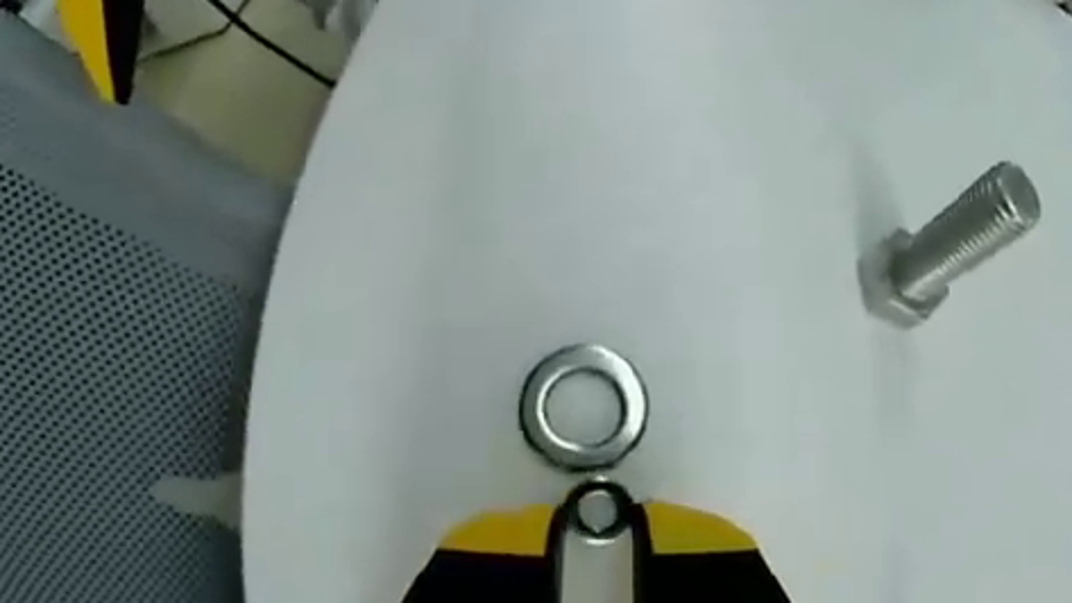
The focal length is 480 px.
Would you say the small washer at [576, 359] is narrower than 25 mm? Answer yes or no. no
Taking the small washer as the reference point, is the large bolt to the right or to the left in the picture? right
